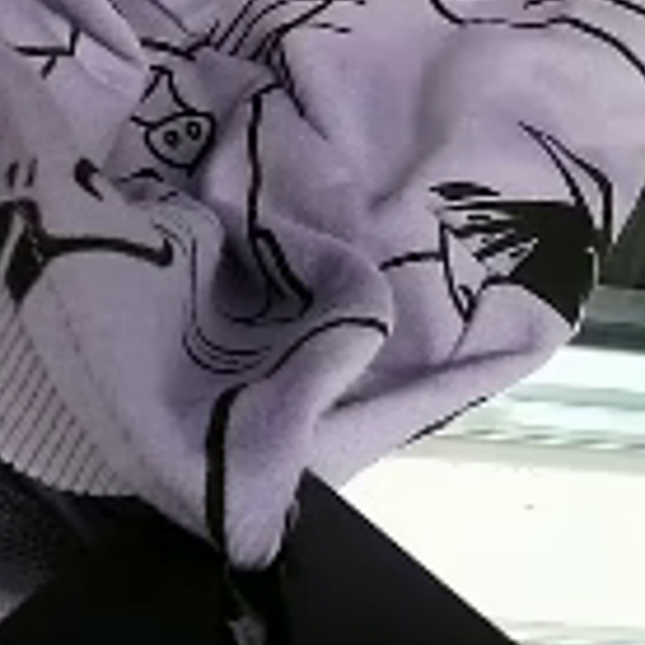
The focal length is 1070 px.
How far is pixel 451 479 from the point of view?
1.276 feet

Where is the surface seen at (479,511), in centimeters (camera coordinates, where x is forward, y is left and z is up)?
(39.8, -5.7, -7.0)

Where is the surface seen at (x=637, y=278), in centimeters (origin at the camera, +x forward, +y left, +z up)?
(35.6, -10.2, 1.4)

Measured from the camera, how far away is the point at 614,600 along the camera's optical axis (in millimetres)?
425

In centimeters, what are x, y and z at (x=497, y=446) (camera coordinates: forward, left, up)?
(38.5, -6.2, -4.4)

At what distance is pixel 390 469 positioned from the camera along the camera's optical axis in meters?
0.385

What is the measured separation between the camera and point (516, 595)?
1.374ft

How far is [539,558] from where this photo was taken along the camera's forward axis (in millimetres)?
411

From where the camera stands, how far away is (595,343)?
0.368 m

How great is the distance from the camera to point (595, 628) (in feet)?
1.410

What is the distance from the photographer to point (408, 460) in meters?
0.383

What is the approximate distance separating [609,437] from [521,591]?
2.90 inches

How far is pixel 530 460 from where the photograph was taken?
1.278ft
